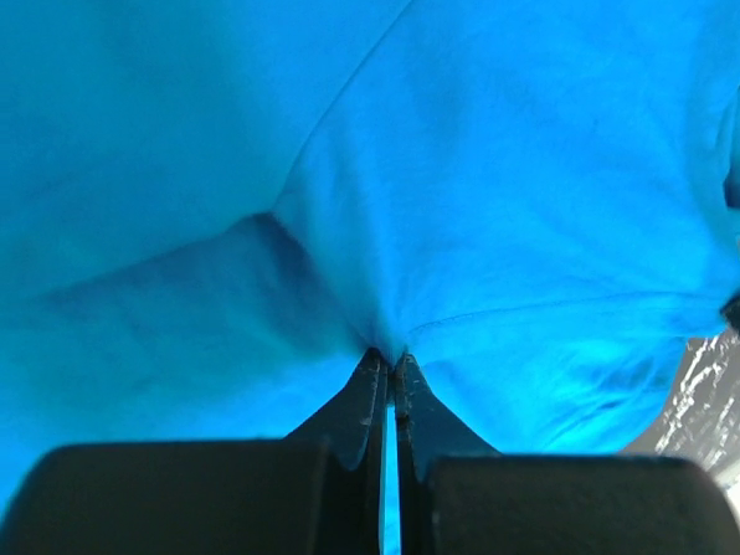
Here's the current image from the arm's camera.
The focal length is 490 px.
| Euclidean distance to the blue cloth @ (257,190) from fingertips | 6.5 cm |
